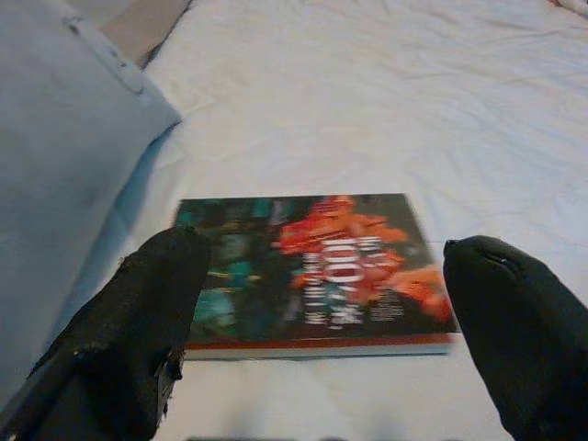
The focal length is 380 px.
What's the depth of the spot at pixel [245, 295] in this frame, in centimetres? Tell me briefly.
The spot at pixel [245, 295] sits about 27.2 centimeters away.
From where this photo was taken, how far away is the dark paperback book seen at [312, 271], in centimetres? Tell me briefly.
Its depth is about 28.5 centimeters.
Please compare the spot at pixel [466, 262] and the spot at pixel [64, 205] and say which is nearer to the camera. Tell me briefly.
The spot at pixel [466, 262] is closest.
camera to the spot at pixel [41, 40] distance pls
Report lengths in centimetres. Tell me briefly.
The depth is 27.5 centimeters.
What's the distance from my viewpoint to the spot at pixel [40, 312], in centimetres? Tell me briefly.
About 22.5 centimeters.
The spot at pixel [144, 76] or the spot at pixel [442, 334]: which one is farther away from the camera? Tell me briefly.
The farther one is the spot at pixel [144, 76].
